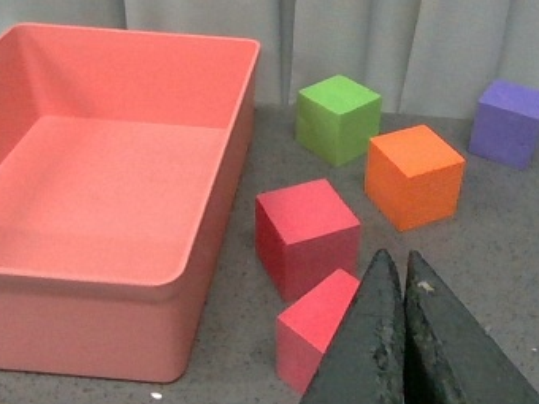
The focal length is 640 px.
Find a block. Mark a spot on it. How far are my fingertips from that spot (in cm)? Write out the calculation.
Where the fingertips would meet: at (394, 273), depth ≈ 10.2 cm
Block: at (414, 171), depth ≈ 51.7 cm
Ahead = object depth - fingertip depth = 51.7 - 10.2 = 41.5 cm
Right of the fingertips ≈ 5.9 cm
Down from the fingertips ≈ -0.8 cm
Straight-line distance = √(ahead² + right² + down²) = √(41.5² + 5.9² + (-0.8)²) = 41.9 cm
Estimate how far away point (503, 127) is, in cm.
62.6
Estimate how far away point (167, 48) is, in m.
0.62
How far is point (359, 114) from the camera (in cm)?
60.7
